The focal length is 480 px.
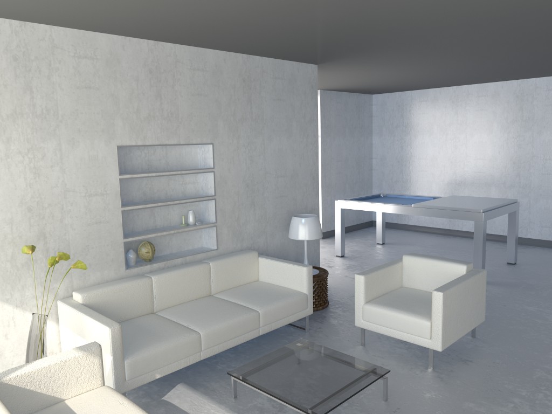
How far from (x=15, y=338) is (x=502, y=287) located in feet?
15.6

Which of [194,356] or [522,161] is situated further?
[522,161]

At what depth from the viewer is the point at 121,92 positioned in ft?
12.1

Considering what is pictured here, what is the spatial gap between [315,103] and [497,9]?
2.37 metres

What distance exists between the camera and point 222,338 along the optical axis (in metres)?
3.48

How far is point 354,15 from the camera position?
3215 mm

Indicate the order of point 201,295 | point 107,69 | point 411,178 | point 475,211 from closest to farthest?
point 107,69 < point 201,295 < point 475,211 < point 411,178

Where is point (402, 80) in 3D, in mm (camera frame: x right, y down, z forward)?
(1830, -1822, 6891)

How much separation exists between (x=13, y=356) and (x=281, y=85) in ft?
11.0

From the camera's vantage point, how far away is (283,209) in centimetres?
507

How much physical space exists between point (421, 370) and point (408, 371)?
0.10 m

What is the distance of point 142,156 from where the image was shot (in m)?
4.07

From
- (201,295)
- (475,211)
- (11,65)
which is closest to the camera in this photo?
(11,65)

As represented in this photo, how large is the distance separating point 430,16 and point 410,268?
6.71 ft

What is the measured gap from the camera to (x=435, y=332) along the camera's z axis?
342 cm

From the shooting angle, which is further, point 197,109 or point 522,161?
point 522,161

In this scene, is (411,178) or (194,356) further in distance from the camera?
(411,178)

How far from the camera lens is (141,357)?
3.01m

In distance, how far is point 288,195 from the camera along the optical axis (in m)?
5.10

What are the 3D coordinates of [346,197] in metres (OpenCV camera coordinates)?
(1.26, -0.18, 8.59)

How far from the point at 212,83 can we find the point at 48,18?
4.90ft

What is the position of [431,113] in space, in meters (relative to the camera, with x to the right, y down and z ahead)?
(2.66, -1.60, 8.17)

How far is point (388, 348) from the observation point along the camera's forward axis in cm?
385
